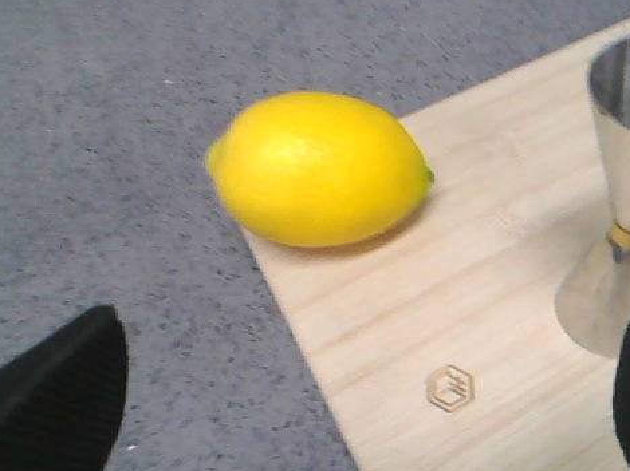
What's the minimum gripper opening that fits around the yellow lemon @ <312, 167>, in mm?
77
